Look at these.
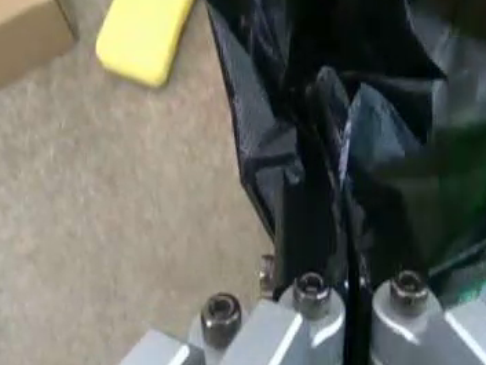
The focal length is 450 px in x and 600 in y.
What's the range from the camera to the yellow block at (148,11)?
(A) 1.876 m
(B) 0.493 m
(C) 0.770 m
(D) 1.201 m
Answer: B
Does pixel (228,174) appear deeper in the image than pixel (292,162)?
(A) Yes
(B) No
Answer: A
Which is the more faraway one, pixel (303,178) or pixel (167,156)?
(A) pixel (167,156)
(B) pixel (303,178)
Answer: A
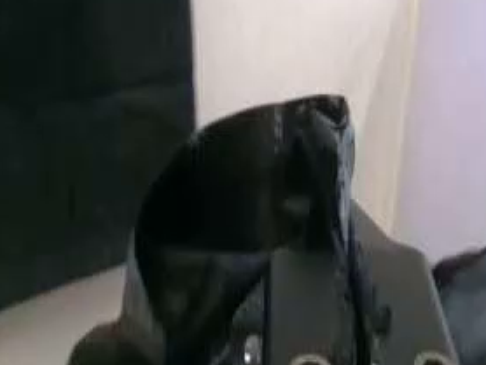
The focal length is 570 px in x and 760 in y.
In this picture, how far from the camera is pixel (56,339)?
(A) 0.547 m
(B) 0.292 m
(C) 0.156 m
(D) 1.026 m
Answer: A
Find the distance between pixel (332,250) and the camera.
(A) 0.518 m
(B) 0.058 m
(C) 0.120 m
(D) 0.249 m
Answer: C
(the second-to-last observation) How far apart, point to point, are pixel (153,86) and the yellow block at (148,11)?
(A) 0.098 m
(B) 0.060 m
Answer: B
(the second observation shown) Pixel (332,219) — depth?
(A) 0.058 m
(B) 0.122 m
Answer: B
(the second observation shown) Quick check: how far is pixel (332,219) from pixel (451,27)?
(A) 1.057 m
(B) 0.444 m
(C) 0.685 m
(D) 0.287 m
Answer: C
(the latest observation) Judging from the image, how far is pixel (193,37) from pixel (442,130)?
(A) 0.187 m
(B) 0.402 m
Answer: B
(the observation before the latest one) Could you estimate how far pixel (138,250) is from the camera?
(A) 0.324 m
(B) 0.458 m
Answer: B
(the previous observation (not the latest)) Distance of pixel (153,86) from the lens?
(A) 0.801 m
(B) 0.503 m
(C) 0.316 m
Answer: B
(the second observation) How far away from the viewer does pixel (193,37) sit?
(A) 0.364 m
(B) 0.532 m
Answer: B
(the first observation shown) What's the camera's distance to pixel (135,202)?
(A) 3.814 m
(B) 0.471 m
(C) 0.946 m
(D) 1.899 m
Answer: B
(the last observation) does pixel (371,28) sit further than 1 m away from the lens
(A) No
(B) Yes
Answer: A
